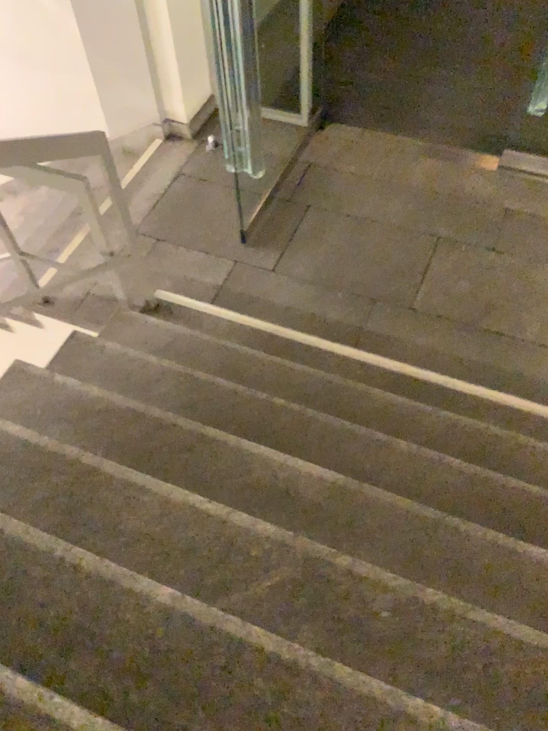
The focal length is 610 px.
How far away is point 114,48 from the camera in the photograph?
12.0ft

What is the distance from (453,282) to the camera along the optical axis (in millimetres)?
3270

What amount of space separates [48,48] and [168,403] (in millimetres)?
2913

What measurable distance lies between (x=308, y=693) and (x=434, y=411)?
146 centimetres

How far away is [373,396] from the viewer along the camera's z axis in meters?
2.55

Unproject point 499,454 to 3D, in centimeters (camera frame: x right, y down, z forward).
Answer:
(86, 36, 231)

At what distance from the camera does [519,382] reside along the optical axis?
9.35 feet

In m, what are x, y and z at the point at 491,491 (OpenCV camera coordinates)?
(0.75, 0.45, 2.08)

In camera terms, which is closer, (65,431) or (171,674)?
(171,674)

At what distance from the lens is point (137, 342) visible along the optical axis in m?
2.67

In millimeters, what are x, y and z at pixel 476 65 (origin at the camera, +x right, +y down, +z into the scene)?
(1497, -2145, 4480)

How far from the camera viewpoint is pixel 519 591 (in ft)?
5.61

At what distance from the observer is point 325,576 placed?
5.18 ft

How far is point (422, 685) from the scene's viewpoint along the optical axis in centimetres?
142

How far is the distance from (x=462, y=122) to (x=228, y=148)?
167cm

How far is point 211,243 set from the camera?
11.5 ft

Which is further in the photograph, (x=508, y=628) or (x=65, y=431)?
(x=65, y=431)

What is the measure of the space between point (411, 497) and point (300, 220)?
2059mm

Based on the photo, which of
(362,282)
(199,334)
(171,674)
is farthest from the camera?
(362,282)

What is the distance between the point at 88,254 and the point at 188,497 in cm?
213

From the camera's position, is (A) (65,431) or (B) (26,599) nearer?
(B) (26,599)

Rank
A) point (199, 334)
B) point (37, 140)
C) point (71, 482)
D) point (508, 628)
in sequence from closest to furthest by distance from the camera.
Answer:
point (508, 628) < point (71, 482) < point (37, 140) < point (199, 334)

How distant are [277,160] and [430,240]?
116 centimetres
